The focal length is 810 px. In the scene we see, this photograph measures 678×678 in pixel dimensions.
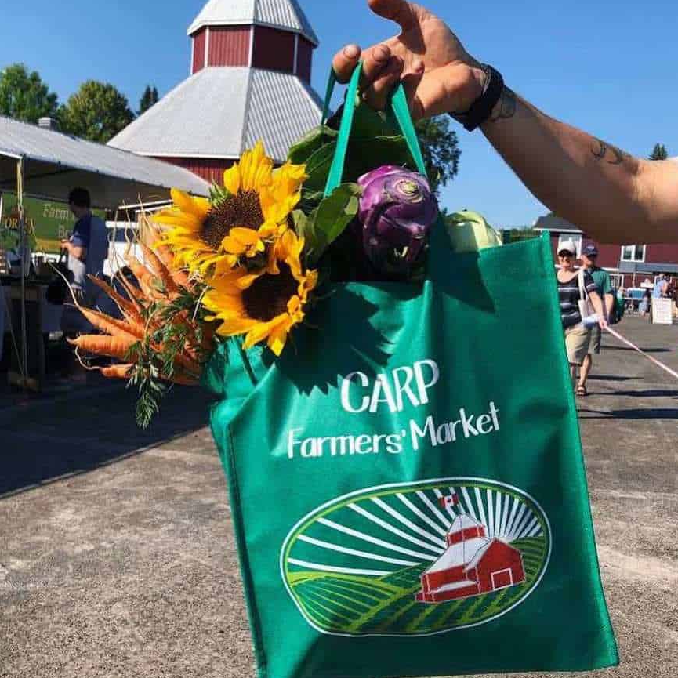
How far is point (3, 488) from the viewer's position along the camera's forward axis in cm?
506

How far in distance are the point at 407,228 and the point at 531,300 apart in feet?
0.82

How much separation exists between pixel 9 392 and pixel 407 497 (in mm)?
8079

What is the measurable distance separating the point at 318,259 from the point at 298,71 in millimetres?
37838

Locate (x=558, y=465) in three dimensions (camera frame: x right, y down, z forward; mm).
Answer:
(336, 195, 1242)

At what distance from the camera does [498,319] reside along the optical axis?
3.90ft

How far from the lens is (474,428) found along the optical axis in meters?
1.18

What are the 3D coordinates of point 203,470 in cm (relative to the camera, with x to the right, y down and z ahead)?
(-95, 93, 569)

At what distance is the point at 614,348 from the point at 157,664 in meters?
15.2

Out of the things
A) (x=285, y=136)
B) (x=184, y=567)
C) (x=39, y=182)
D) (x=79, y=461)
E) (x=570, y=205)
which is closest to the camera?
(x=570, y=205)

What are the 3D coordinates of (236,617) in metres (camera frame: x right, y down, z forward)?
(-0.42, 1.15, 3.33)

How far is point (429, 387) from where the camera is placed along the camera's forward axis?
45.2 inches

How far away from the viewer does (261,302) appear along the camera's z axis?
1122mm

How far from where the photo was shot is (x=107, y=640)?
307 centimetres

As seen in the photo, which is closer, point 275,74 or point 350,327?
point 350,327

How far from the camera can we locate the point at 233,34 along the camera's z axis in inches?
1449

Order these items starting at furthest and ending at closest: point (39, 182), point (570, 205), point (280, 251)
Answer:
1. point (39, 182)
2. point (570, 205)
3. point (280, 251)

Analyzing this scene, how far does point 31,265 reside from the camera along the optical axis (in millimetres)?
10985

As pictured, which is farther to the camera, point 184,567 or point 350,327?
point 184,567

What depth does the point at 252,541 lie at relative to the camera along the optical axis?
1163 mm

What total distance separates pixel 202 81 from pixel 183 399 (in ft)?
100

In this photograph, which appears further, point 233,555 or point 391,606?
point 233,555

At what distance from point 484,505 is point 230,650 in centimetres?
217
